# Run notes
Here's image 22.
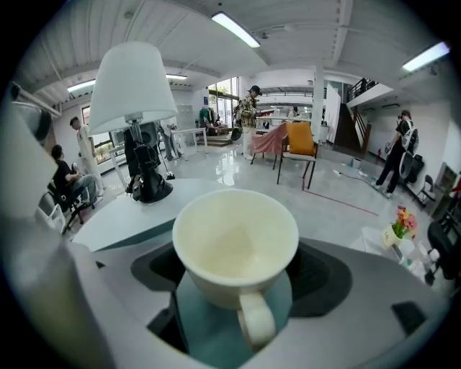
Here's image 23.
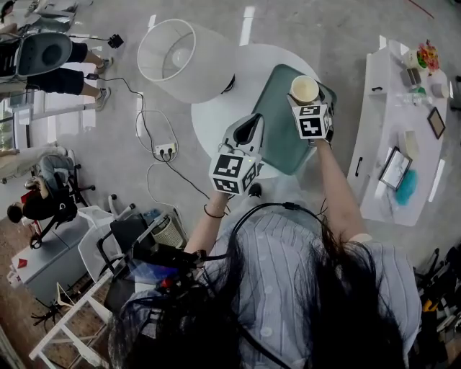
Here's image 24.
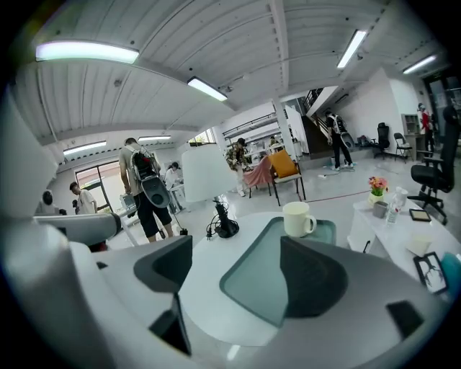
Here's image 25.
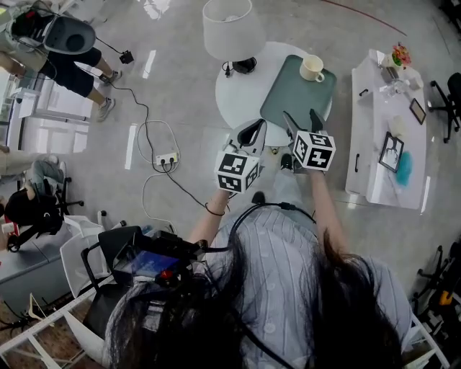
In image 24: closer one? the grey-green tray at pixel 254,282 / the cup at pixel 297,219 The grey-green tray.
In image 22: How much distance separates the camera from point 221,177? Around 5.9 ft.
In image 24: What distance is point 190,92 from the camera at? Around 6.8 ft.
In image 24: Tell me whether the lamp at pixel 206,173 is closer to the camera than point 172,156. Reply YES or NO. YES.
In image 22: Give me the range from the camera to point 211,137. Around 14.5 ft.
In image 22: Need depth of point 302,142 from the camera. Around 4.2 ft.
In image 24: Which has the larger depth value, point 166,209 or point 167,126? Point 167,126.
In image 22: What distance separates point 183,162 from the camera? Around 8.5 ft.
